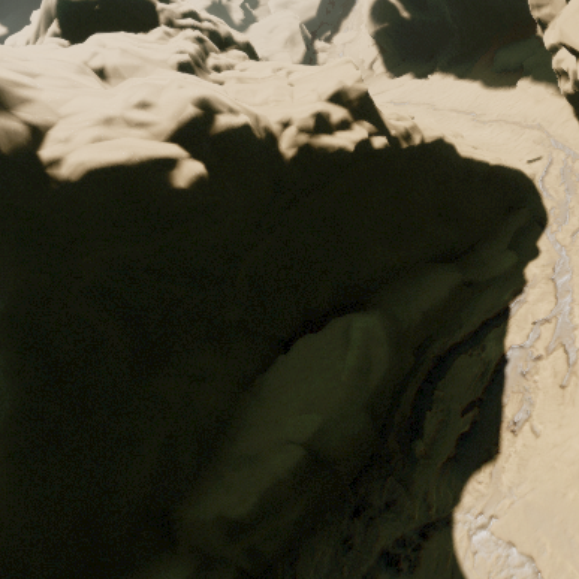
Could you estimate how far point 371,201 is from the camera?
47.3 ft

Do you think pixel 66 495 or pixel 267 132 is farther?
pixel 267 132

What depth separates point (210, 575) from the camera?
11318 millimetres

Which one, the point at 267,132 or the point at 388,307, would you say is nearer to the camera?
the point at 267,132

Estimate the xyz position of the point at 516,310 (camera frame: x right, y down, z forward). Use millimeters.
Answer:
(6539, 599, 12852)

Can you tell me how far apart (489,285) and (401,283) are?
2.76m

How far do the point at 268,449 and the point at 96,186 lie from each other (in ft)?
22.1

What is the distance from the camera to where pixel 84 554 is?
35.7ft

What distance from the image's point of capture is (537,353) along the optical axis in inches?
448

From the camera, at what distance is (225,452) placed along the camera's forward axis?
12.1m

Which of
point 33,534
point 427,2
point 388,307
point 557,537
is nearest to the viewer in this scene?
point 557,537

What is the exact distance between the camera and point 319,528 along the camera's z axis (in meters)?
11.3

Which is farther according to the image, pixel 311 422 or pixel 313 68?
pixel 313 68

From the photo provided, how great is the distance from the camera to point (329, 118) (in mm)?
12368

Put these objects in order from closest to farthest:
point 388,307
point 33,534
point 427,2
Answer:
point 33,534 < point 388,307 < point 427,2

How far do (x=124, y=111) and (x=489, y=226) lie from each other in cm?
1175

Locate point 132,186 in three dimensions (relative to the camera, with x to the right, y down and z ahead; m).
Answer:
(-2.74, -1.87, 9.23)

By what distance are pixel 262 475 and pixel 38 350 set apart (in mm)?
5373

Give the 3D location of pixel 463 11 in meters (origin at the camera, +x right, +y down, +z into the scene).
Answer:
(10.88, -17.32, 28.50)

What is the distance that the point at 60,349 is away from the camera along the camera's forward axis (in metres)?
10.7

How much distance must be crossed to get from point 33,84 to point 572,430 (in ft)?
42.5

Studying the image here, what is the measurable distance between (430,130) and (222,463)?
36.7 feet

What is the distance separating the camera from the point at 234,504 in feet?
36.3
